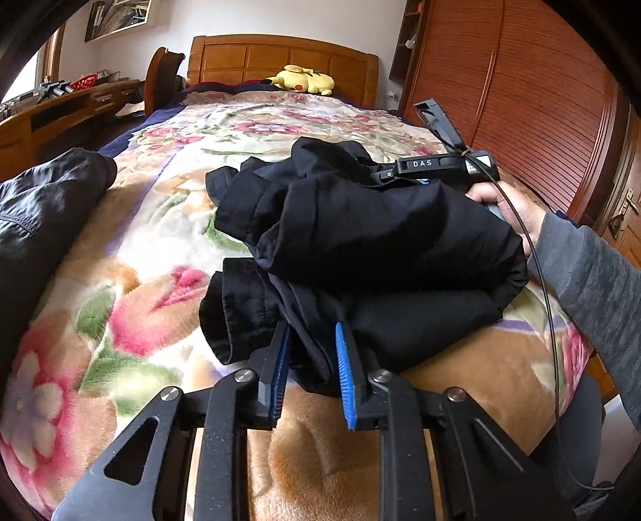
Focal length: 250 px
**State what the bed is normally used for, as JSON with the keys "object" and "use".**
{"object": "bed", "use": "sleeping or resting"}

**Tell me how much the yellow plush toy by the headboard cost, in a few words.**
Can't tell from the photo.

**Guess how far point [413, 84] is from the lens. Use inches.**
49.7 inches

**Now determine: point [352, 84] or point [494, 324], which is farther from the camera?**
Point [352, 84]

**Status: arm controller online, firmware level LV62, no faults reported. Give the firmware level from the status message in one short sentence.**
The firmware level is LV62.

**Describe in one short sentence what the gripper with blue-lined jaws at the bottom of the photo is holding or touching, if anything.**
Its open jaws are at the edge of the bundled black fabric, but they aren't gripping it.

